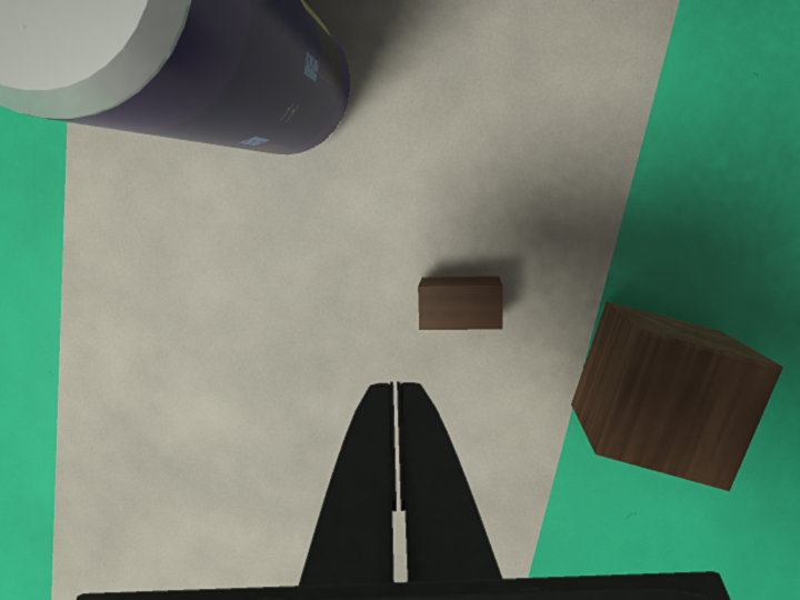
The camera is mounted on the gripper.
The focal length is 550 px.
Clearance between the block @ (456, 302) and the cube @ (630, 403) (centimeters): 3.9
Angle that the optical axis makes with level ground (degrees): 76
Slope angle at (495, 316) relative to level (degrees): 0
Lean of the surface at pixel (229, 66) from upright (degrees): 0
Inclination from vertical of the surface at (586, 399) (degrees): 0
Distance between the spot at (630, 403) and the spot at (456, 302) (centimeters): 6.9
